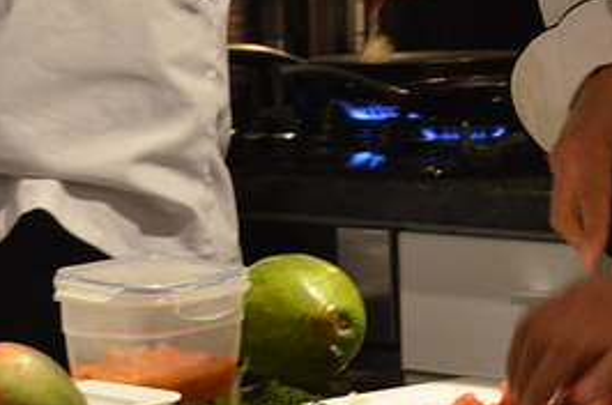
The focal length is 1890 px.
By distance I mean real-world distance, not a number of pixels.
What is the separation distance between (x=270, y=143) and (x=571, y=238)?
5.27 ft

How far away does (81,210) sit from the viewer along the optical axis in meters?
2.17

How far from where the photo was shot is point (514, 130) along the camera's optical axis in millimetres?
2820

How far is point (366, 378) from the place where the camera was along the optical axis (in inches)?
62.7

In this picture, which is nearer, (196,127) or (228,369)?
(228,369)

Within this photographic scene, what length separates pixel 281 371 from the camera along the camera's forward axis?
1551 millimetres

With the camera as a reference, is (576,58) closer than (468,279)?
Yes

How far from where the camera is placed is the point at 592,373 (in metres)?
1.09

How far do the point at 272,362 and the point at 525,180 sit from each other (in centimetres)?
114

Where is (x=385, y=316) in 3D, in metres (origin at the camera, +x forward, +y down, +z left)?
(2.71, 0.16, -0.11)

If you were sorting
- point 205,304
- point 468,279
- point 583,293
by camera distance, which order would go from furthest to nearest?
point 468,279 → point 205,304 → point 583,293

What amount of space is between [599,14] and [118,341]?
0.48 meters

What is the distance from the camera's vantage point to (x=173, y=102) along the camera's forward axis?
7.32 feet

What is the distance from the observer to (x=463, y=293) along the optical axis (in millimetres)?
2619

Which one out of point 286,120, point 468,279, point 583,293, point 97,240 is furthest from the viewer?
point 286,120

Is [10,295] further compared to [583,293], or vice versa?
[10,295]

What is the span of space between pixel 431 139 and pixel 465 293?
1.03 feet

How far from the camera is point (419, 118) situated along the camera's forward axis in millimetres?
2930

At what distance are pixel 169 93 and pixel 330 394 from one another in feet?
2.59

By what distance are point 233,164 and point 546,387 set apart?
1.94 meters

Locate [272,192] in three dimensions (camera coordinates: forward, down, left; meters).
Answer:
(2.86, -0.02, 0.05)

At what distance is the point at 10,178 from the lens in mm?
2185

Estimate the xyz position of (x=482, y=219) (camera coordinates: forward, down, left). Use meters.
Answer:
(2.58, 0.02, -0.24)
